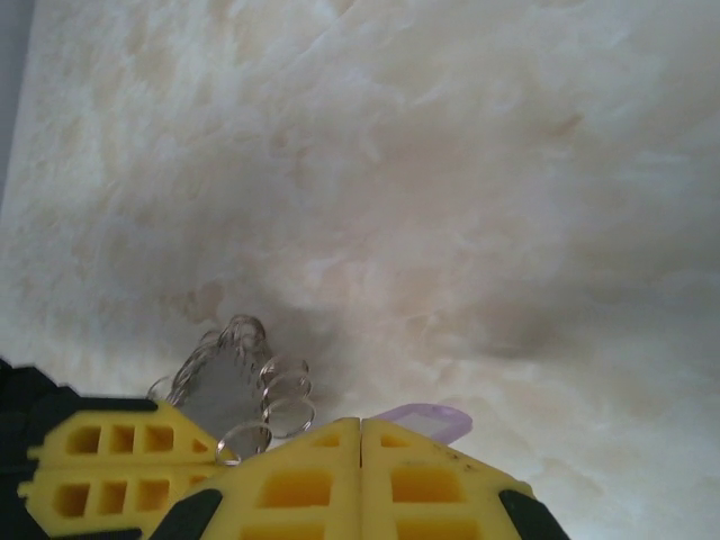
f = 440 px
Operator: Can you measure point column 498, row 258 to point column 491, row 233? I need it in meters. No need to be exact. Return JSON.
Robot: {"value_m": 0.01}
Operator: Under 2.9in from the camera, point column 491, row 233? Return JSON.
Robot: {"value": false}
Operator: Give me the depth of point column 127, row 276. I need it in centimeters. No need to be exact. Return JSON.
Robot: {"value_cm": 35}
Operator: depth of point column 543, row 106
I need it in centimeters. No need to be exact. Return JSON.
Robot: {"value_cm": 16}
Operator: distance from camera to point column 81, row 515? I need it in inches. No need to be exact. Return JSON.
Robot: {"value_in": 6}
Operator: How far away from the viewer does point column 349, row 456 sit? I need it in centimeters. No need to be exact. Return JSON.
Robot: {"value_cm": 7}
